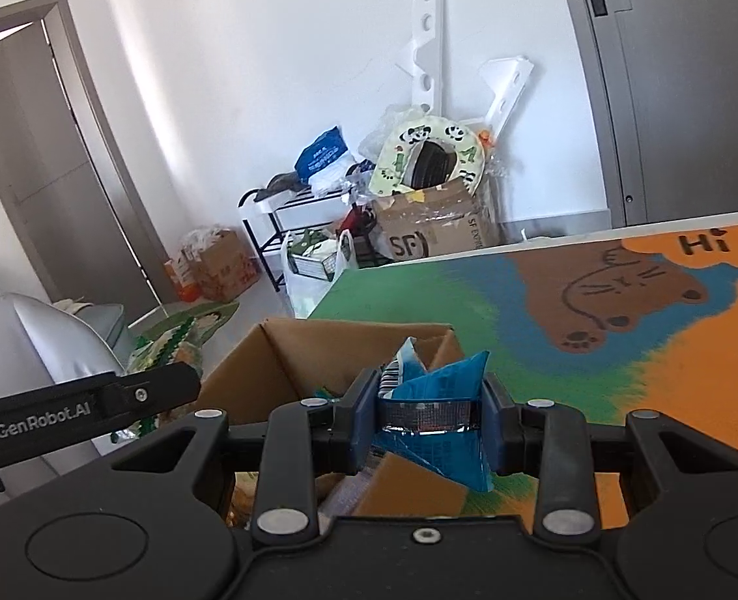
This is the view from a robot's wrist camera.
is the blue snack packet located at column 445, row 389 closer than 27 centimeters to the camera yes
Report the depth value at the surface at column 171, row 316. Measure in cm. 263.0 centimeters
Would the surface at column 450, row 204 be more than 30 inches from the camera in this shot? yes
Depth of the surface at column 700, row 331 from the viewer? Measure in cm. 31.3 centimeters
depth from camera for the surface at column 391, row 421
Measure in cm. 12.6 centimeters
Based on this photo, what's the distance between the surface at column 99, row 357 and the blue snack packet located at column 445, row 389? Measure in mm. 812 millimeters
